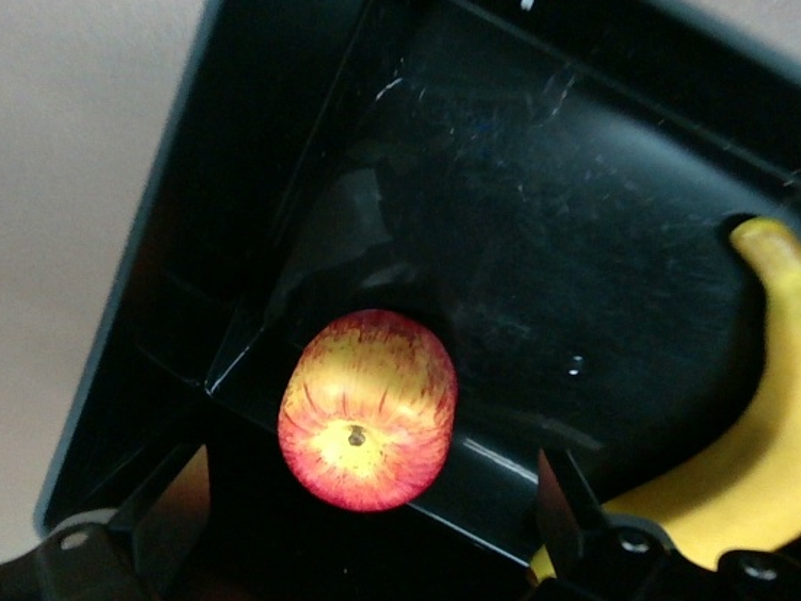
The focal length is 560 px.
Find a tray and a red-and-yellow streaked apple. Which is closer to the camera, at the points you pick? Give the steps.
Tray: at (562, 201), depth ~ 23.2 cm
Red-and-yellow streaked apple: at (367, 411), depth ~ 19.8 cm
Compare the depths: 19.8 < 23.2
Closer to the camera: red-and-yellow streaked apple
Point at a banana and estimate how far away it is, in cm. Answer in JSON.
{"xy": [797, 420], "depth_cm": 20.7}
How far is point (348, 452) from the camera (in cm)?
20.4
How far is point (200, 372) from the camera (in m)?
0.268
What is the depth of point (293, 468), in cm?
21.3
